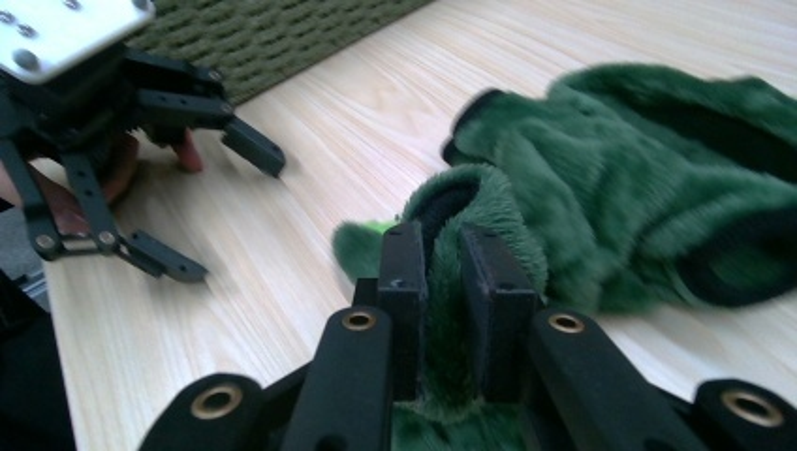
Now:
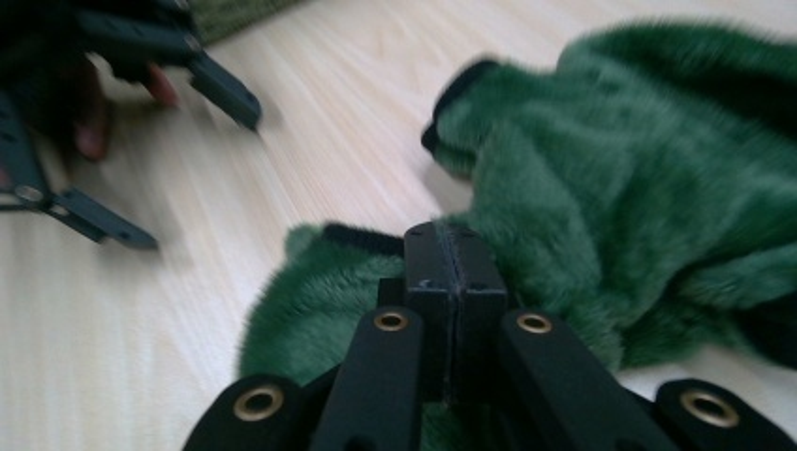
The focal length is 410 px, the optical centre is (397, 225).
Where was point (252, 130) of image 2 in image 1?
[275, 177]
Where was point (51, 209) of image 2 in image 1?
[120, 250]
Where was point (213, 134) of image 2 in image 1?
[240, 182]
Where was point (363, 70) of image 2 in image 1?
[367, 121]
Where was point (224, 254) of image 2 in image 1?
[267, 280]
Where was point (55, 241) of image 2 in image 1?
[108, 284]
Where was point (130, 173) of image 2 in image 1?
[170, 221]
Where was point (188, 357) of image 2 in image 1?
[248, 368]
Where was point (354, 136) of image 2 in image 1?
[367, 175]
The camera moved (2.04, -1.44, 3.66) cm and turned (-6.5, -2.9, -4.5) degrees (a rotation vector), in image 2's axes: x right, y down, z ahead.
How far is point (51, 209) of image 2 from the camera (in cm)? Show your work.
Match in image 1: (120, 250)
Lens distortion: small
Without the rotation = (120, 250) rotated by (6.5, 2.9, 4.5) degrees = (149, 183)
Parallax in x = 149 - 51 = 98 px
Pixels from centre = 149 - 397 = -248 px
Depth = (focal length * move right - pixels from centre * move ahead) / parallax = (410 * 2.04 - (-248) * 3.66) / 98 = (836.4 - (-907.68)) / 98 = 1744.08 / 98 = 17.8 cm
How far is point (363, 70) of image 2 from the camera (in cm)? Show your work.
Match in image 1: (367, 121)
Lens distortion: small
Without the rotation = (367, 121) rotated by (6.5, 2.9, 4.5) degrees = (397, 69)
Parallax in x = 397 - 363 = 34 px
Pixels from centre = 397 - 397 = 0 px
Depth = (focal length * move right - pixels from centre * move ahead) / parallax = (410 * 2.04 - 0 * 3.66) / 34 = (836.4 - 0) / 34 = 836.4 / 34 = 24.6 cm
